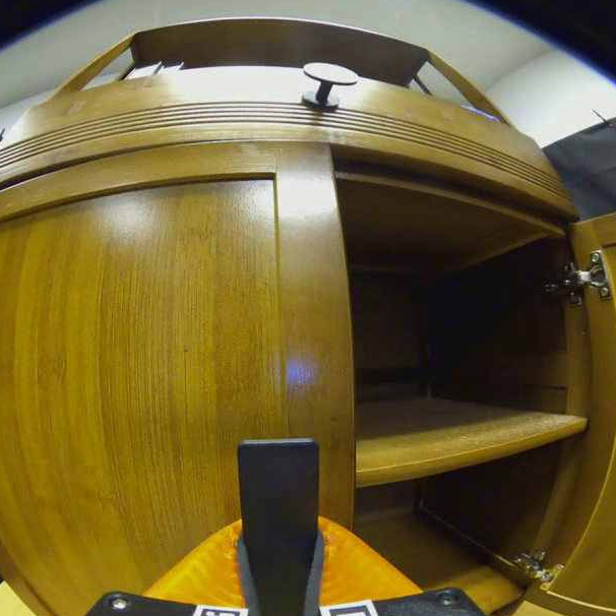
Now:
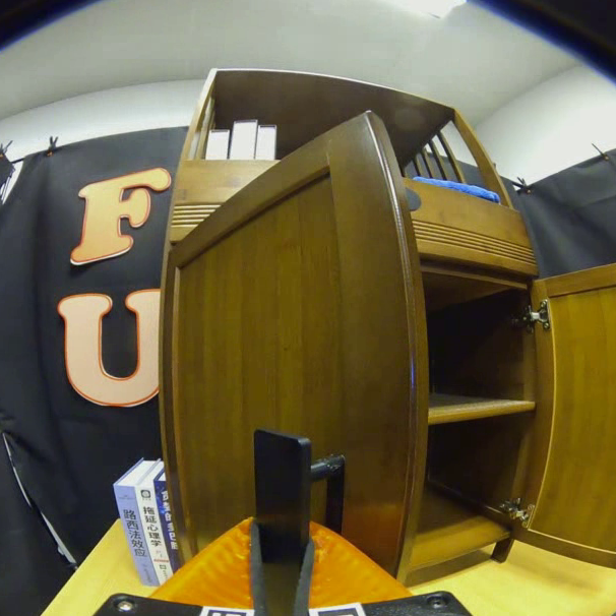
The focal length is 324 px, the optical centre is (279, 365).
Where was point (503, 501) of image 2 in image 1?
[520, 554]
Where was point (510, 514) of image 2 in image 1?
[527, 572]
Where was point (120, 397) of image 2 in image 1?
hidden
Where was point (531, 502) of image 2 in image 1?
[559, 561]
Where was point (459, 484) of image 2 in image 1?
[469, 526]
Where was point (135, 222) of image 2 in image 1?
hidden
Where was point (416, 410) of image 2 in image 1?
moved
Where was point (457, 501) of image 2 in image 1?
[462, 546]
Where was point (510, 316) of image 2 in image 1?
[543, 281]
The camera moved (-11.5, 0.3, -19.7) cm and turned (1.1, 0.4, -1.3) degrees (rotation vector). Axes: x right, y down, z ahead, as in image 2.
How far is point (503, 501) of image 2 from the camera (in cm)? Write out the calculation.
Same point in image 1: (520, 554)
Lens distortion: too large to triangulate
Depth by eye ~ 45.8 cm
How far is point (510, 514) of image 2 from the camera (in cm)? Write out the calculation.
Same point in image 1: (527, 572)
Lens distortion: too large to triangulate
Depth by eye ~ 42.4 cm
